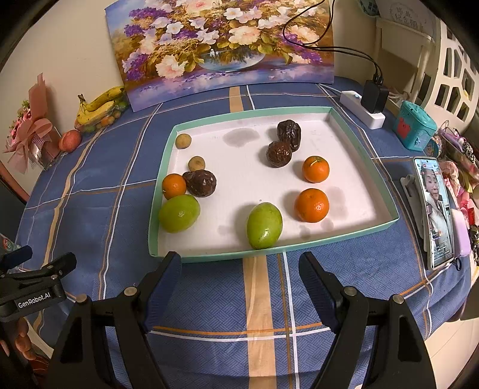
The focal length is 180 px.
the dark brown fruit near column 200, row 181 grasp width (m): 0.037
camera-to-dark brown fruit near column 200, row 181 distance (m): 0.213
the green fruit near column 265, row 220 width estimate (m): 0.034
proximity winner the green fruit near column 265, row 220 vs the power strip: green fruit
